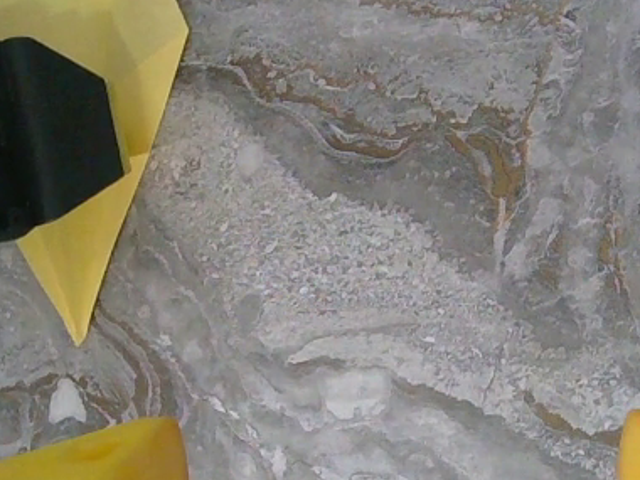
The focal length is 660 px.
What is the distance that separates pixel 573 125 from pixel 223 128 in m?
0.131

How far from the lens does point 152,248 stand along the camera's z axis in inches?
10.48

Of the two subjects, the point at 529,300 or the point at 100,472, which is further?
the point at 529,300

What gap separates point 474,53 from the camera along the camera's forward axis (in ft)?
0.662

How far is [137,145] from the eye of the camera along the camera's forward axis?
276mm

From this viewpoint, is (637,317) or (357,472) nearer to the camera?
(637,317)

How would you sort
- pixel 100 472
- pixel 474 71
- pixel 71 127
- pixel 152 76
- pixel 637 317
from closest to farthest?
pixel 100 472 < pixel 637 317 < pixel 474 71 < pixel 71 127 < pixel 152 76

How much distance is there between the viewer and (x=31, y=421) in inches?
11.49

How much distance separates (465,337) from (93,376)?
157mm

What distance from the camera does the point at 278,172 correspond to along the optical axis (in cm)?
23.8

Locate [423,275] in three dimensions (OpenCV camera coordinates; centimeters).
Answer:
(3.3, 1.1, 20.4)

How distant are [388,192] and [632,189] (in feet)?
0.248

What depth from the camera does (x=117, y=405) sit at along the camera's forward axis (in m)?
0.268

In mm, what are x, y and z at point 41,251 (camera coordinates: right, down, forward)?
(-111, 4, 280)

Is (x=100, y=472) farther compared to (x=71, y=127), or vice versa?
(x=71, y=127)

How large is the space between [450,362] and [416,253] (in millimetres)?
35

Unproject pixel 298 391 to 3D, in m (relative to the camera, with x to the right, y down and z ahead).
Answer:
(-0.006, 0.050, 0.224)

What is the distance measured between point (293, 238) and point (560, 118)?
98 mm

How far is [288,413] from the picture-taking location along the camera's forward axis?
22.6cm

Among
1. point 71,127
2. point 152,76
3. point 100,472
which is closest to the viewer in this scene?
point 100,472

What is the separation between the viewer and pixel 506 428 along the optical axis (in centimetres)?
18.6

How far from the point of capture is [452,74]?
20.5 centimetres

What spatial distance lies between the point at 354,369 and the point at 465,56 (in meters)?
0.106
